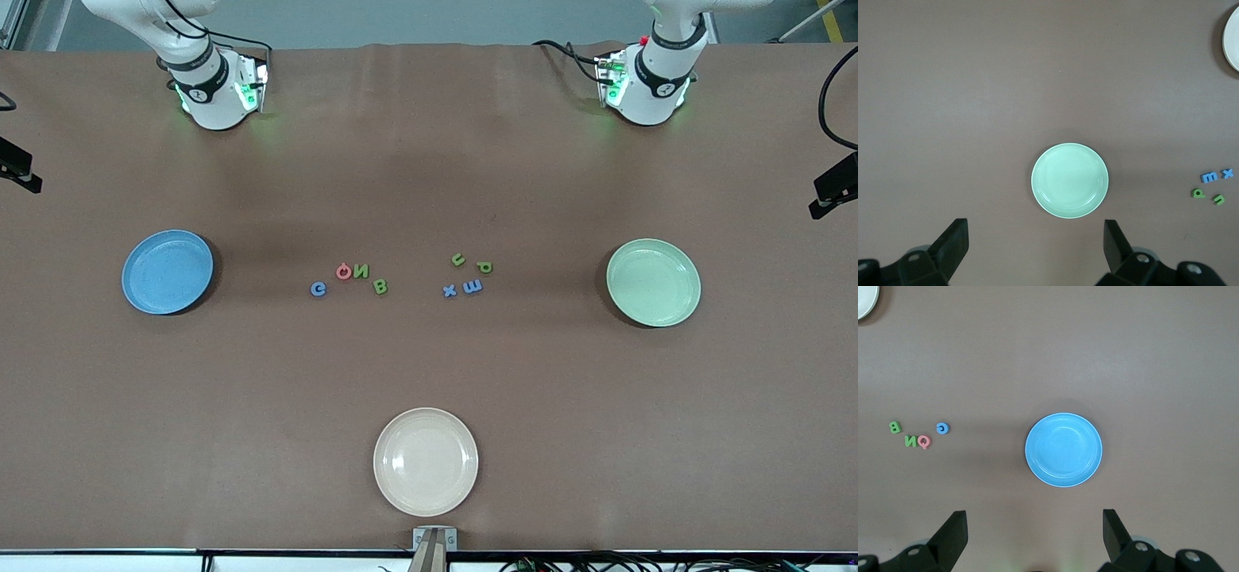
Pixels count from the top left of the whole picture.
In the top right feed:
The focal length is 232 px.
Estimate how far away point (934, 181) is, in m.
0.622
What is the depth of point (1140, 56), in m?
0.596
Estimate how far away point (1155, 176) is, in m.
0.624
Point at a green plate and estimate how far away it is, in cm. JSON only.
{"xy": [1070, 179], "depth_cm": 62.0}
